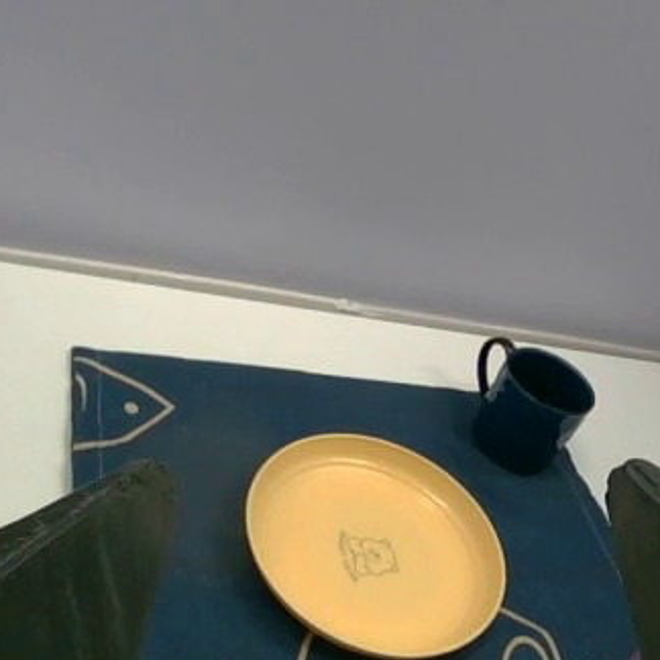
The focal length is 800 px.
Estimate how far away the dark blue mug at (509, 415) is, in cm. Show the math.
Physical size ~ 11.1 cm
Edge pixels: (484, 451), (553, 355)
Size in pixels = sqrt((553 - 484)**2 + (451 - 355)**2) = 118 px
Depth = focal length * physical size / size in pixels = 800 * 11.1 / 118 = 75.3 cm
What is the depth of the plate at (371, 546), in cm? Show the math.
Physical size ~ 19.7 cm
Edge pixels: (251, 485), (497, 608)
Size in pixels = sqrt((497 - 251)**2 + (608 - 485)**2) = 275 px
Depth = focal length * physical size / size in pixels = 800 * 19.7 / 275 = 57.3 cm
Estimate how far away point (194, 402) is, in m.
0.633
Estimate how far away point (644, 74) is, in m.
0.768
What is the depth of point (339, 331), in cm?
79.4
